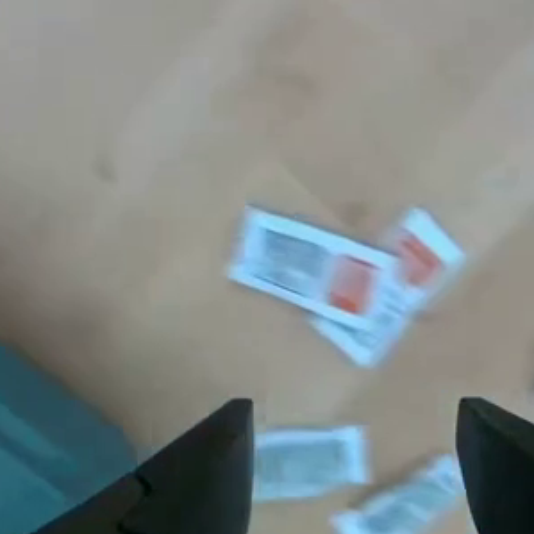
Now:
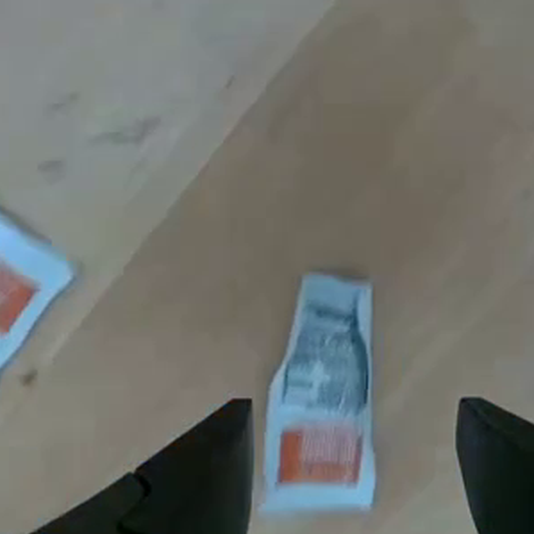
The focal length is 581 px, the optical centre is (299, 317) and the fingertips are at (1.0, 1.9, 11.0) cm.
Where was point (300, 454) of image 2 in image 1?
out of view
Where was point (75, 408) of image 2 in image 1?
[448, 336]
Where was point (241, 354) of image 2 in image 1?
out of view
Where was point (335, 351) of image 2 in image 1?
out of view
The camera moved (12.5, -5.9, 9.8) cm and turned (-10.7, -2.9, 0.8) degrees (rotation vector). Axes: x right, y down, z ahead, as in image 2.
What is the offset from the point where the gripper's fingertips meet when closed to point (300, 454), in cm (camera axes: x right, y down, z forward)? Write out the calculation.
Match in image 1: out of view, so can't triangulate
Depth ≈ 14.2 cm
Right of the camera = (x − centre x) × depth ÷ focal length = (300 − 299) × 14.2 ÷ 581 = 0.0 cm
Down from the camera = (y − centre y) × depth ÷ focal length = (454 − 317) × 14.2 ÷ 581 = 3.3 cm
From the fingertips = (right, down, depth) − fingertips = (0.0, 3.3, 14.2) − (1.0, 1.9, 11.0) = (-1.0, 1.4, 3.2) cm
If I closed now, would that point be between the fingertips? no
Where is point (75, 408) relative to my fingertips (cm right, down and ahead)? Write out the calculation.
Match in image 1: (448, 336)
Lens distortion: small
Without the rotation = (448, 336) rotated by (10.7, 2.9, -0.8) degrees = (481, 224)
Parallax in x = 481 − 75 = 406 px
Pixels from centre = 481 − 299 = 182 px
Depth = (focal length × move right − pixels from centre × move ahead) ÷ parallax = (581 × 12.5 − 182 × 9.8) ÷ 406 = (7262.5 − 1783.6) ÷ 406 = 5478.9 ÷ 406 = 13.5 cm
Right of the camera = (x − centre x) × depth ÷ focal length = (75 − 299) × 13.5 ÷ 581 = -5.2 cm
Down from the camera = (y − centre y) × depth ÷ focal length = (408 − 317) × 13.5 ÷ 581 = 2.1 cm
From the fingertips = (right, down, depth) − fingertips = (-5.2, 2.1, 13.5) − (1.0, 1.9, 11.0) = (-6.2, 0.2, 2.5) cm
If I closed now, would that point be between the fingertips? no
